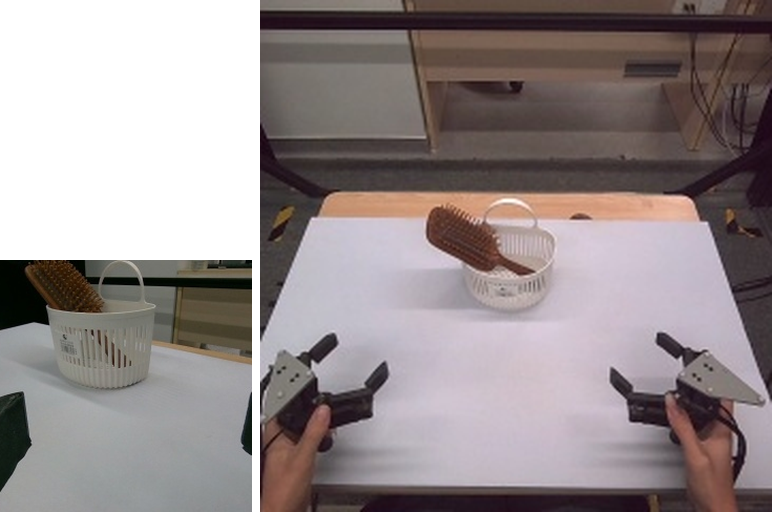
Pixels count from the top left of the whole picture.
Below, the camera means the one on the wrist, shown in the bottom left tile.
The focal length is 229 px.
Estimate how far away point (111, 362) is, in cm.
29.1
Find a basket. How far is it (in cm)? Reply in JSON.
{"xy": [102, 346], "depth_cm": 28.0}
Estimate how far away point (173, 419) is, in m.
0.249
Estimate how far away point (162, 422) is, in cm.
24.4
